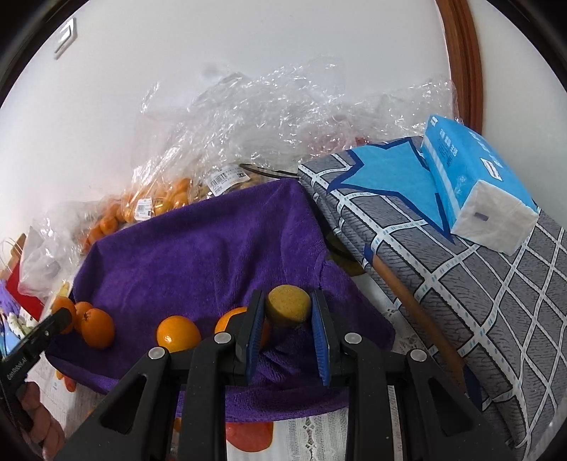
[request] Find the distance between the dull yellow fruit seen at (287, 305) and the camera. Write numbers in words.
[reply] four inches
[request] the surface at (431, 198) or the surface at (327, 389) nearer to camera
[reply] the surface at (327, 389)
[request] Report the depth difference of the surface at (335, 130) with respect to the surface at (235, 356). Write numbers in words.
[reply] nine inches
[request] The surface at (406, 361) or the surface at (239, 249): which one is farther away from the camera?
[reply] the surface at (239, 249)
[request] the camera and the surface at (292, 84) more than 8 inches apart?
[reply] yes
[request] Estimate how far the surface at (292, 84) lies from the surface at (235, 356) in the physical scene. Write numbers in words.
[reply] fifteen inches
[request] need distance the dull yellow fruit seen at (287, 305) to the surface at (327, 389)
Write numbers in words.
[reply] two inches
